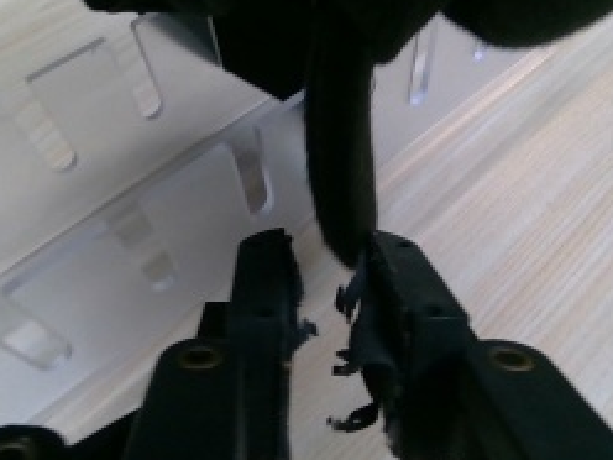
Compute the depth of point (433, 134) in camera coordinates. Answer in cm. Point (433, 134) sits about 24.5 cm away.
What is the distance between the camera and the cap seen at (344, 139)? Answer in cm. I'd estimate 11.3 cm.
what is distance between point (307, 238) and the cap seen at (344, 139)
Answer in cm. Close to 10.2 cm.
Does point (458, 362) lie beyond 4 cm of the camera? Yes.
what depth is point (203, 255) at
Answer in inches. It's roughly 6.7 in from the lens.
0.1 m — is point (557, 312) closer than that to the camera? No.
